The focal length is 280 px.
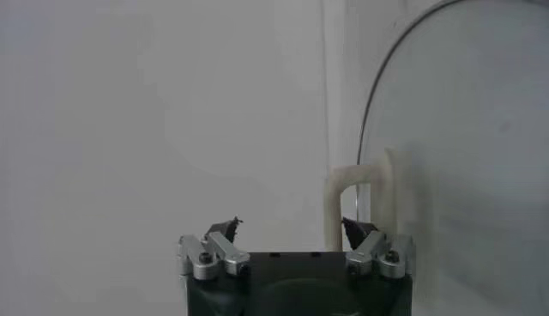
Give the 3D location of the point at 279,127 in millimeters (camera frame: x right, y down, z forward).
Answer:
(6, -59, 534)

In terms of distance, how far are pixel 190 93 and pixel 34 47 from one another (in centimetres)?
27.4

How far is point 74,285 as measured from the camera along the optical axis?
516 mm

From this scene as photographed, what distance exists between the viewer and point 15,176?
1.622ft

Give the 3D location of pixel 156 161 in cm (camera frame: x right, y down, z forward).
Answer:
(-21.9, 0.4, 51.7)

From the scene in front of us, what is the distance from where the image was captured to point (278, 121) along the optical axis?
534 mm

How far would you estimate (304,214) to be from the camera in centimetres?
55.3

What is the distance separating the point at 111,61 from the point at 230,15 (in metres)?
0.228

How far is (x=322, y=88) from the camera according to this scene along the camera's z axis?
474 millimetres

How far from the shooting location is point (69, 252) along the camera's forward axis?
0.511m

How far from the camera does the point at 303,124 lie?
534 mm

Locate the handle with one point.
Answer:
(353, 177)

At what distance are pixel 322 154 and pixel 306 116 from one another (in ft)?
0.258

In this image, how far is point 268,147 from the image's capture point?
53.5 centimetres

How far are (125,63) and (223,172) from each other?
26.0 centimetres
